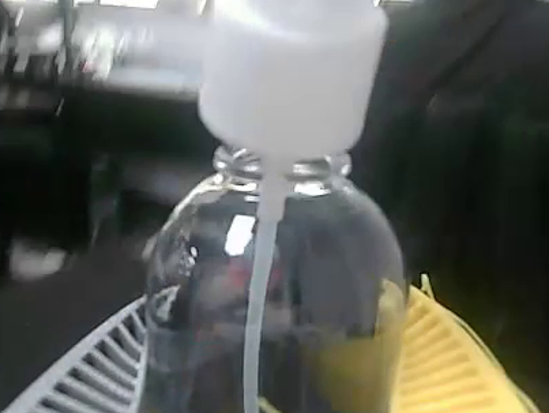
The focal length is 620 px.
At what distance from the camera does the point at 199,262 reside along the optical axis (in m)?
0.089

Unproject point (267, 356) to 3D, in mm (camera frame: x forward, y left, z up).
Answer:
(87, 1, -21)

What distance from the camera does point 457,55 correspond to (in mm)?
692

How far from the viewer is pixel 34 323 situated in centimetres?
50.8

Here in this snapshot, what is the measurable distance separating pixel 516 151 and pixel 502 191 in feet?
0.131

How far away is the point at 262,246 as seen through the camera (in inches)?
3.36

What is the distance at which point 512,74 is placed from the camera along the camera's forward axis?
0.663m

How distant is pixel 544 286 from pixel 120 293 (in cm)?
40.7

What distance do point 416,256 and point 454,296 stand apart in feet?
0.182

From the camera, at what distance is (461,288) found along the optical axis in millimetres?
642

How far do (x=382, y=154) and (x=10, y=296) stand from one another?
0.384 m

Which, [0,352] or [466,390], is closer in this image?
[466,390]

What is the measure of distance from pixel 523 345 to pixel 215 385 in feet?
2.023

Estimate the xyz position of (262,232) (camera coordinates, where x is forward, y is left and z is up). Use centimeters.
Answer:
(8.5, 0.2, -0.4)

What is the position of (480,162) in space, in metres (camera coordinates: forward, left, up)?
(0.607, -0.201, 0.043)

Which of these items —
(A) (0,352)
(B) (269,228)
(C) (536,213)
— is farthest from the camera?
(C) (536,213)

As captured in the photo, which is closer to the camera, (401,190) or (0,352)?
(0,352)

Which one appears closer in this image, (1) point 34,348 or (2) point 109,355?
(2) point 109,355

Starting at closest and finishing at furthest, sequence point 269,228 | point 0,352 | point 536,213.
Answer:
point 269,228
point 0,352
point 536,213

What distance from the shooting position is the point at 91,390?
3.70 inches

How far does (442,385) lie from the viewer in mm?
96

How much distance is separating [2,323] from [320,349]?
47.9cm

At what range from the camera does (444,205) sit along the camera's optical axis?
624mm
